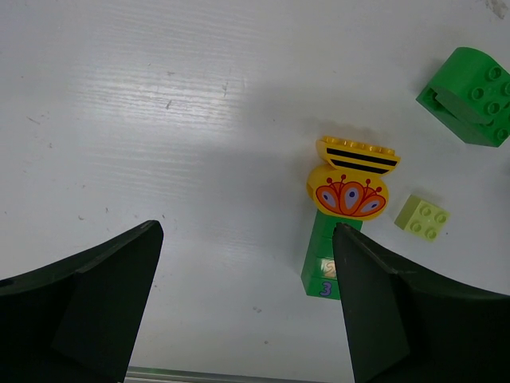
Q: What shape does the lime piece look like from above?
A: roughly square
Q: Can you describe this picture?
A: Two dark gripper fingers reach over a pale, scuffed surface with green, yellow and lime toy bricks on its right side, including one with a butterfly design.
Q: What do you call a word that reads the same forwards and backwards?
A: It is called a palindrome.
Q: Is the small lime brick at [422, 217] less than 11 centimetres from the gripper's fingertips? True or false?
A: false
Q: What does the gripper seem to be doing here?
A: picking up or stacking toy bricks
